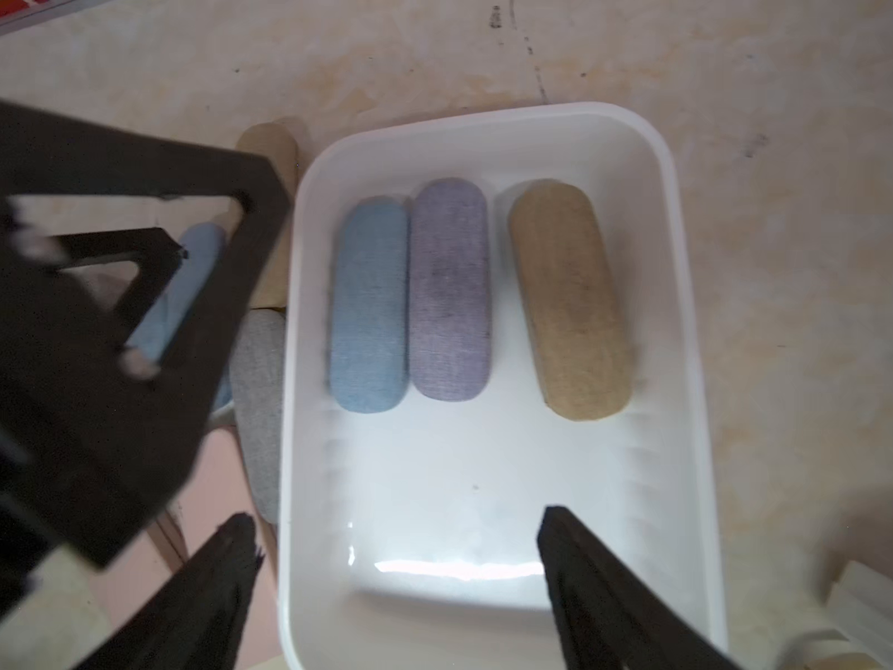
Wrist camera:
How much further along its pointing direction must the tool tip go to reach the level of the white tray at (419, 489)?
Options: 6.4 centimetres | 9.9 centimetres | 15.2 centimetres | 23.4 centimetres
15.2 centimetres

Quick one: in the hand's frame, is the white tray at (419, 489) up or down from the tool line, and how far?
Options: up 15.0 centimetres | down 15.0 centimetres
down 15.0 centimetres

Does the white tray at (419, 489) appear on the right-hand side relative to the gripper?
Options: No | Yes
Yes

